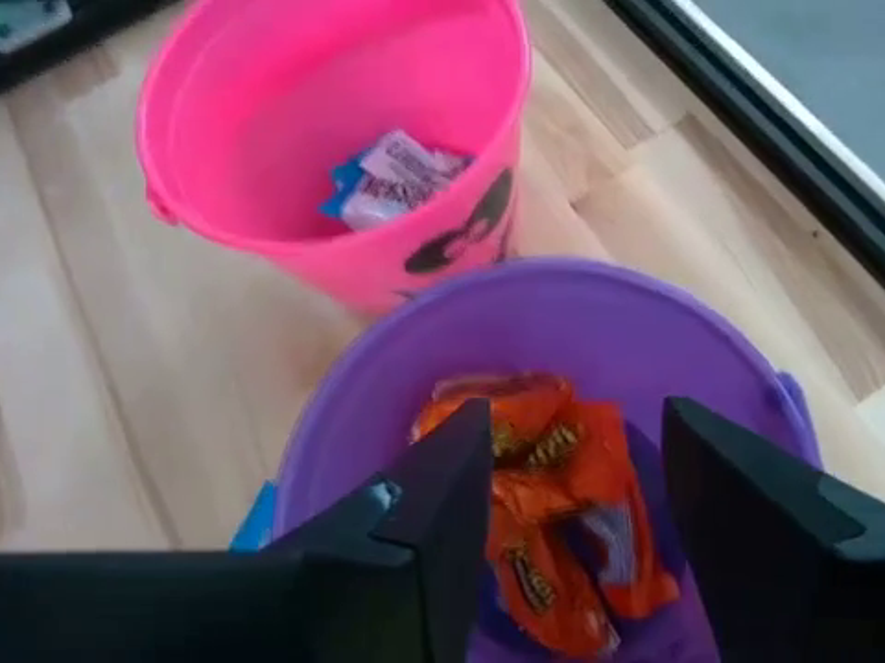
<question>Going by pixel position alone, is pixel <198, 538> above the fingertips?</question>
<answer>No</answer>
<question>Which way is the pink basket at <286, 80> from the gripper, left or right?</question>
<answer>Left</answer>
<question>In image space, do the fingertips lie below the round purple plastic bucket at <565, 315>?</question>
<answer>Yes</answer>
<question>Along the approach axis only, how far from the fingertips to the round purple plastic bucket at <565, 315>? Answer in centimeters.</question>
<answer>Approx. 9.3 cm</answer>
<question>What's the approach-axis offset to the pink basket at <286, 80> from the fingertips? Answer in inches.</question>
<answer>Approx. 8.0 in</answer>
